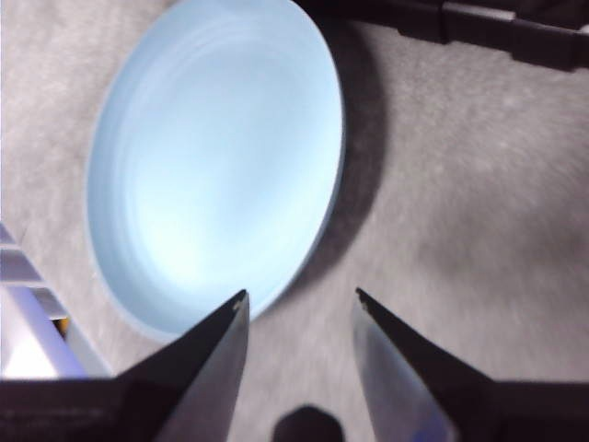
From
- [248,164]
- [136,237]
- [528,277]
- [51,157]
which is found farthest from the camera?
[51,157]

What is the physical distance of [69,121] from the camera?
15.09 inches

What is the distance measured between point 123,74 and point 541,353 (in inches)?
12.40

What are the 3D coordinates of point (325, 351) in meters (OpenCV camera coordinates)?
(0.012, 0.066, 0.209)

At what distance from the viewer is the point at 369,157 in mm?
210

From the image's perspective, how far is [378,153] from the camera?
0.681ft

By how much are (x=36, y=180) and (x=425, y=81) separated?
0.377 meters

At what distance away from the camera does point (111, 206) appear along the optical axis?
0.302 m

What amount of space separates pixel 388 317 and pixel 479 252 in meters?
0.085

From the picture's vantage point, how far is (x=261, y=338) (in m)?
0.232

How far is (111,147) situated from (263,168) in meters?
0.141

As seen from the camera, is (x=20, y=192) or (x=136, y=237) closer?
(x=136, y=237)

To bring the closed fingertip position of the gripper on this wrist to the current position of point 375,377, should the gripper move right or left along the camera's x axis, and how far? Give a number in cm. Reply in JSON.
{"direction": "right", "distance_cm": 1.8}

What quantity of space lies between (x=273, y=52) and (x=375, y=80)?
6.9 cm

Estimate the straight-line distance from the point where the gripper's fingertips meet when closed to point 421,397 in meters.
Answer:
0.050

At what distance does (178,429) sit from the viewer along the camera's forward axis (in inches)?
2.89

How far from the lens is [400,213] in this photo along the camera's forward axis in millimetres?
197

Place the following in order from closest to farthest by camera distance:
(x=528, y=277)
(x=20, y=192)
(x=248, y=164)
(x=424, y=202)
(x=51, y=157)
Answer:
(x=528, y=277), (x=424, y=202), (x=248, y=164), (x=51, y=157), (x=20, y=192)

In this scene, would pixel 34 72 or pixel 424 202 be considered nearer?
pixel 424 202

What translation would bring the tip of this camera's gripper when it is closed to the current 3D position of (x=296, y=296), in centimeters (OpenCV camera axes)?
(-0.4, 1.1, 10.0)

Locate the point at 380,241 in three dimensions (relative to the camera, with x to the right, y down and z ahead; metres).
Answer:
(0.038, 0.011, 0.201)

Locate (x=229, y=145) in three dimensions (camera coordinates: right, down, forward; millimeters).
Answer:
(-46, -47, 262)

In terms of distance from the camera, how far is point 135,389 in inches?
2.27

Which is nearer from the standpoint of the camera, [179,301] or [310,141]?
[310,141]

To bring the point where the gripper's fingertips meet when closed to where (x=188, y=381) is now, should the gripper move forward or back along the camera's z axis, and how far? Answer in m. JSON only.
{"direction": "back", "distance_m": 0.045}

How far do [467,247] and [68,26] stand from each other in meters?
0.434

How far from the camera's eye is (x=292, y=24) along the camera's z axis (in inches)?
8.87
